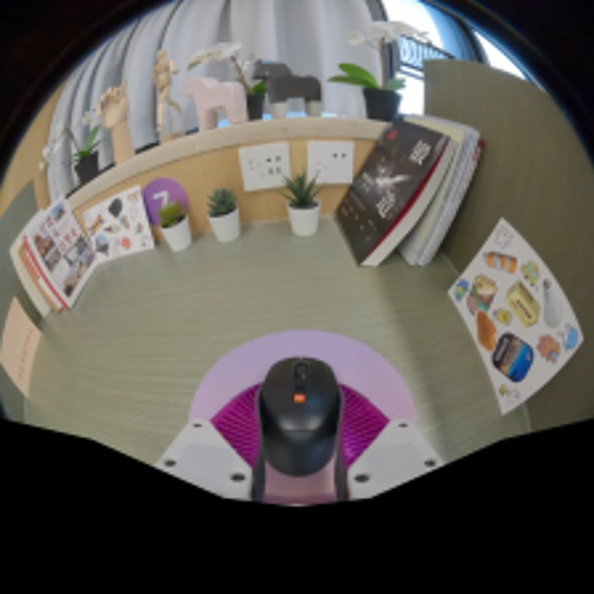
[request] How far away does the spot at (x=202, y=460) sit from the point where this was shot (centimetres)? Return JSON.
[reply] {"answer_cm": 6.7}
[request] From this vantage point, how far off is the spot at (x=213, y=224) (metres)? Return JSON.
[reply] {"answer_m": 0.392}
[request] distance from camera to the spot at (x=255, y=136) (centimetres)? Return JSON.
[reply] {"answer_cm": 33.6}
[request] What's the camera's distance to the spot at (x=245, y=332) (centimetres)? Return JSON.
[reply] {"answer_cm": 28.1}
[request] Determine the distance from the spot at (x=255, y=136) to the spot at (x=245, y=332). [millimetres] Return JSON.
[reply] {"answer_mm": 333}
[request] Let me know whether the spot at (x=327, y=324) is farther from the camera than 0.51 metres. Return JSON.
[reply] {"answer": false}
